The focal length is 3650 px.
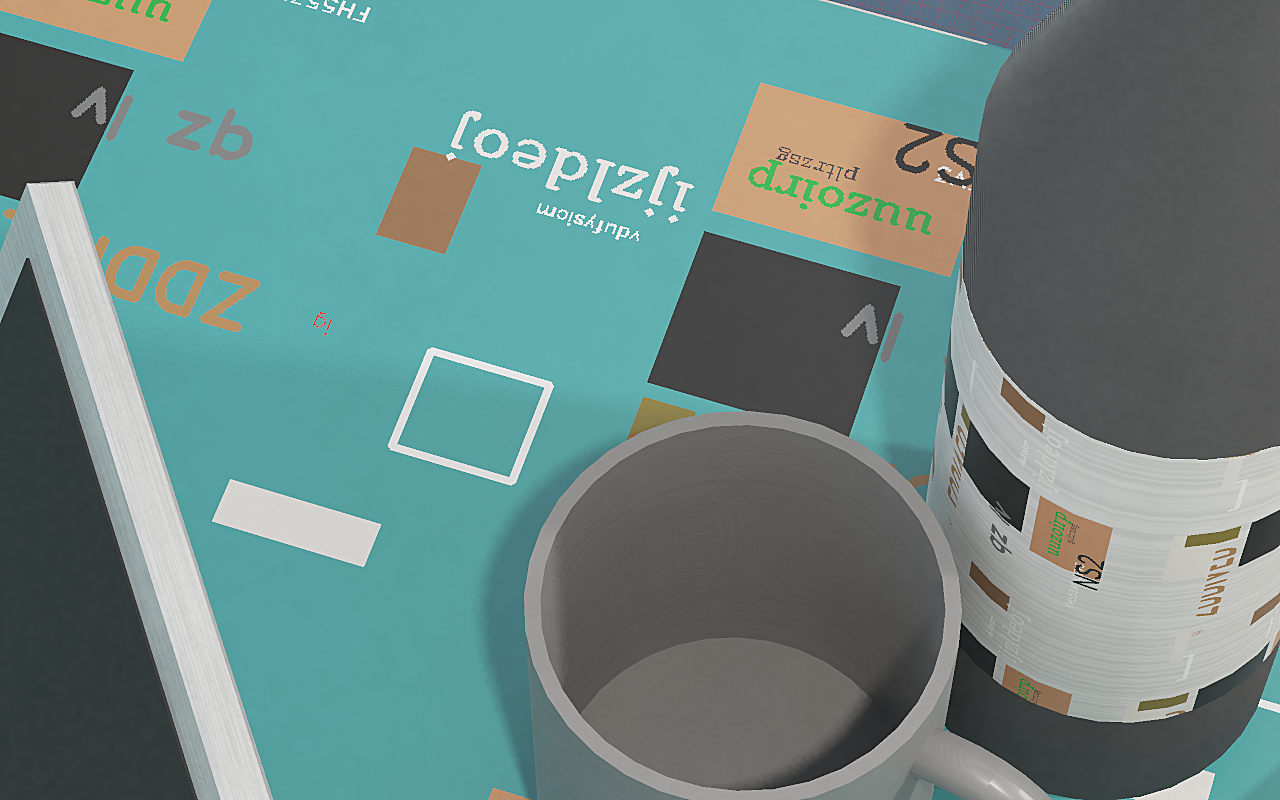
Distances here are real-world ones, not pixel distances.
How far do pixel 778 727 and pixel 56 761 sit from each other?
7.97 inches

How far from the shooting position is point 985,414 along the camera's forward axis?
0.646m

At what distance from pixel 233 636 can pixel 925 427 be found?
0.512ft

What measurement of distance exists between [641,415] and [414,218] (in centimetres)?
7.2

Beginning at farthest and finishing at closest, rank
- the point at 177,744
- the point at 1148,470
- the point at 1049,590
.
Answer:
the point at 1049,590, the point at 1148,470, the point at 177,744

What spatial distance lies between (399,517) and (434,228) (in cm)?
7.3

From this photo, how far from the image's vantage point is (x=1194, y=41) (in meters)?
0.555

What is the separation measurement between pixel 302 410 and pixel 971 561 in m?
0.174

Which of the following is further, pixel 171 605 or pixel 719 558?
pixel 719 558

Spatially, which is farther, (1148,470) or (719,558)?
(719,558)

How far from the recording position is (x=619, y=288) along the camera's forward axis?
2.659ft

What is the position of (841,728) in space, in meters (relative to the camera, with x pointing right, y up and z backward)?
(0.042, -0.068, -0.755)

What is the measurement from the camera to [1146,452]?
619mm

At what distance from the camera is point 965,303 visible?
63.8 cm

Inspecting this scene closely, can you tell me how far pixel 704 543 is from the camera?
2.378 feet

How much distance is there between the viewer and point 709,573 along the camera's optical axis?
0.737 meters

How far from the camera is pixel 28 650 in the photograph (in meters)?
0.603

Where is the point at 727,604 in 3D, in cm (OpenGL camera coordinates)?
(1.8, -4.2, -75.0)

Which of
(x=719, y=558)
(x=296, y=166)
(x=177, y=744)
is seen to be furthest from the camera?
(x=296, y=166)

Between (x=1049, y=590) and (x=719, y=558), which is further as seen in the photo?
(x=719, y=558)

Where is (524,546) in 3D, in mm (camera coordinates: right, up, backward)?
(-25, -31, -780)

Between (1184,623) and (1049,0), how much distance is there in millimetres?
1301

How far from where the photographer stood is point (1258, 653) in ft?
2.336
